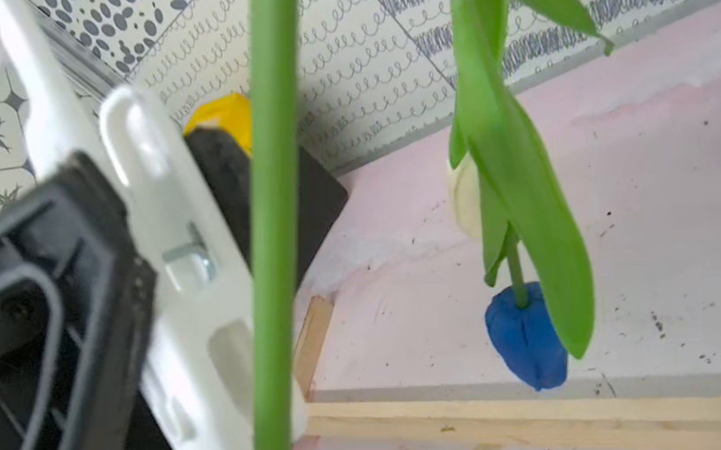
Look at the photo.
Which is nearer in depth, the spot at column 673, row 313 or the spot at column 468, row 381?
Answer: spot at column 673, row 313
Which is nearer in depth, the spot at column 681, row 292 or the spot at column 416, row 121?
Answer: spot at column 681, row 292
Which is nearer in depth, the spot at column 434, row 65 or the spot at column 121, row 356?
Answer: spot at column 121, row 356
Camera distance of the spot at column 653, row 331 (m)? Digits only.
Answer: 0.384
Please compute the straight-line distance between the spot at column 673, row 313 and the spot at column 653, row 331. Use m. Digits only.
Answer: 0.015
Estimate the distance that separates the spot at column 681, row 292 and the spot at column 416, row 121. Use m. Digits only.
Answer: 0.403
